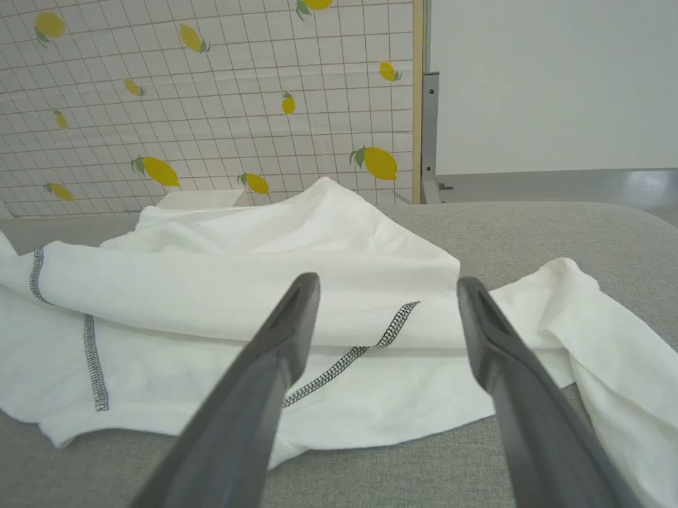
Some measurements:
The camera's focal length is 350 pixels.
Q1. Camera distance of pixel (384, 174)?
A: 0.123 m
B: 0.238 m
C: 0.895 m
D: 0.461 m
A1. C: 0.895 m

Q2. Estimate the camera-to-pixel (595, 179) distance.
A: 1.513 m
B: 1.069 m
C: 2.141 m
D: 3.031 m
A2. B: 1.069 m

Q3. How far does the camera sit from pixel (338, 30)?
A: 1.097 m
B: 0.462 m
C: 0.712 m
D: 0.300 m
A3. C: 0.712 m

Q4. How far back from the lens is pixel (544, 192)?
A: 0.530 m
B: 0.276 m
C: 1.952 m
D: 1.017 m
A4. D: 1.017 m

